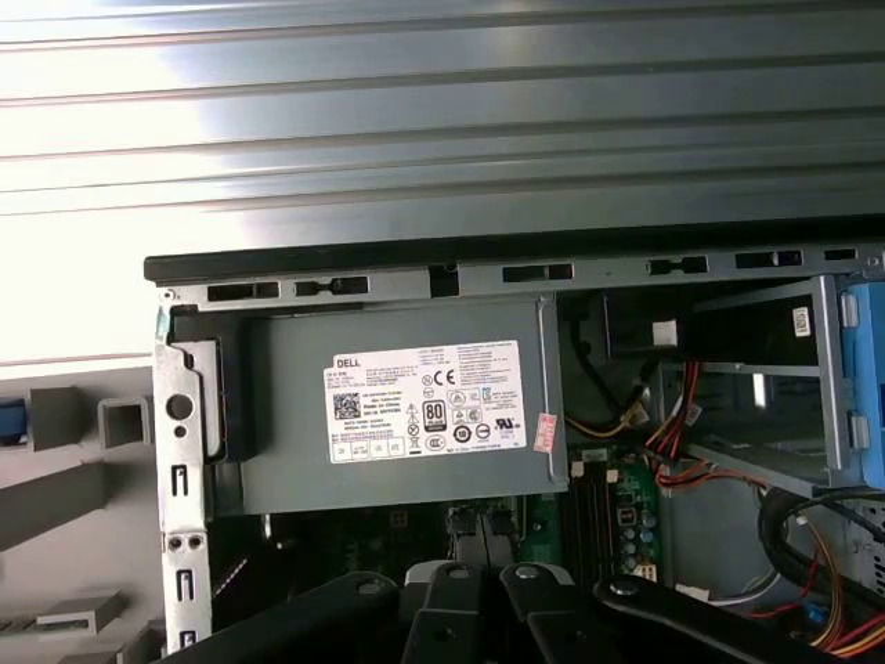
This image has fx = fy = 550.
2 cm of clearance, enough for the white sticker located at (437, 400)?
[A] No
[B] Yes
A
